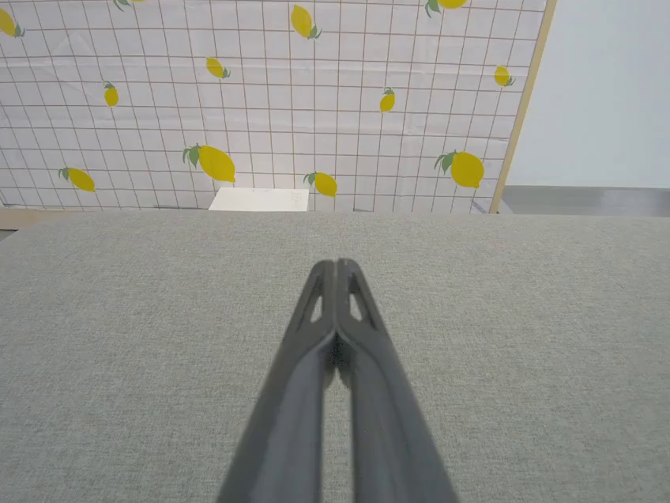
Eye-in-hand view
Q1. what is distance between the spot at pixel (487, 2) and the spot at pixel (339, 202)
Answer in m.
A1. 0.519

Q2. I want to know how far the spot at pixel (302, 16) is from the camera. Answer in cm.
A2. 73.6

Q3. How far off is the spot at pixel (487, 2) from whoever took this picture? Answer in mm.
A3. 733

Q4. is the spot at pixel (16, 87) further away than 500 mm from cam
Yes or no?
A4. yes

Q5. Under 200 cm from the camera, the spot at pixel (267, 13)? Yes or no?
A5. yes

